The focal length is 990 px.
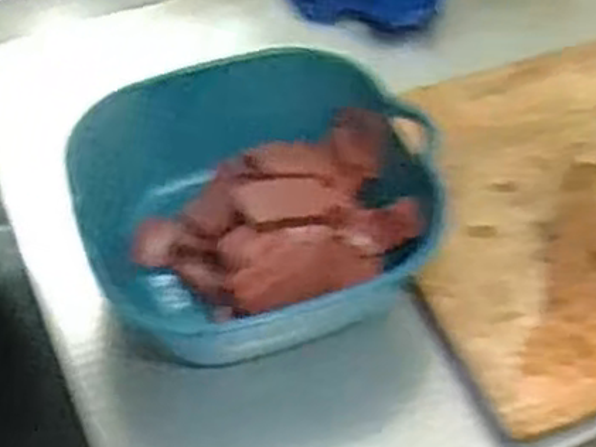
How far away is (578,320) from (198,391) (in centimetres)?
31.6

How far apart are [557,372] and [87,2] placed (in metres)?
0.611

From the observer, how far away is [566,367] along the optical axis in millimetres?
673

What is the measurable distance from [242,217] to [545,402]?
0.243m

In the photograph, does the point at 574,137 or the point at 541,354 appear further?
the point at 574,137

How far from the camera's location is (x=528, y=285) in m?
0.716

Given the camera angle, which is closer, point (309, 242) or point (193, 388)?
point (309, 242)

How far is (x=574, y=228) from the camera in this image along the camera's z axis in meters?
0.766

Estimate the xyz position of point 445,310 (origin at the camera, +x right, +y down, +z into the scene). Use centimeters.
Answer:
(10.6, 6.3, 71.3)

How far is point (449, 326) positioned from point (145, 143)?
26.1 cm

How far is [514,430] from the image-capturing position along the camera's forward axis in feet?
2.168

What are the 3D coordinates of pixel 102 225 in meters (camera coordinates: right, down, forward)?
(-0.142, 0.002, 0.724)

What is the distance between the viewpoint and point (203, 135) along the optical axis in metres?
0.767

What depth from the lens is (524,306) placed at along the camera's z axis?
27.77 inches

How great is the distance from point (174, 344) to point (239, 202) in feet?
0.369

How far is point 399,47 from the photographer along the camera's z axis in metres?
0.985

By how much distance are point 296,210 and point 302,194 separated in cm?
1.3

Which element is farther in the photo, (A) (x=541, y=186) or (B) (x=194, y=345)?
(A) (x=541, y=186)

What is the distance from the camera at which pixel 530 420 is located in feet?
2.154

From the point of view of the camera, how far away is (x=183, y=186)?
2.523ft

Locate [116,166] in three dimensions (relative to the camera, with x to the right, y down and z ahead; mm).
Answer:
(-132, -42, 728)
